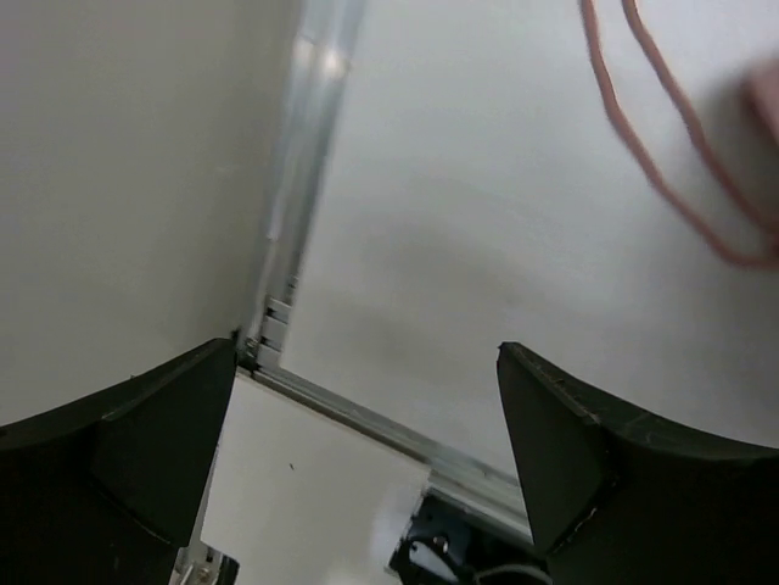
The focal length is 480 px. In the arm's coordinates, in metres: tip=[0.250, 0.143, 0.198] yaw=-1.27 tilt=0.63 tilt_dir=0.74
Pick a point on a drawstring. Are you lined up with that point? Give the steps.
Drawstring: pixel (649, 167)
Spot straight below the gripper: (459, 235)
Gap right in the image ≈ 0.109 m
Gap up in the image ≈ 0.048 m
Image right, in the arm's axes = (cos(yaw), sin(yaw)) = (cos(-1.27), sin(-1.27)) = (0.296, -0.955)
Image up, in the arm's axes = (-sin(yaw), cos(yaw)) = (0.955, 0.296)
Move = gap right × image right + gap up × image up = 0.109 × (0.296, -0.955) + 0.048 × (0.955, 0.296) = (0.078, -0.090) m
Goal = tip + move = (0.250, 0.143) + (0.078, -0.090) = (0.328, 0.053) m
Length of the move = √(0.078² + (-0.090)²) = 0.119 m
Lined up (within 0.02 m)? 0.119 ≥ 0.02, so no
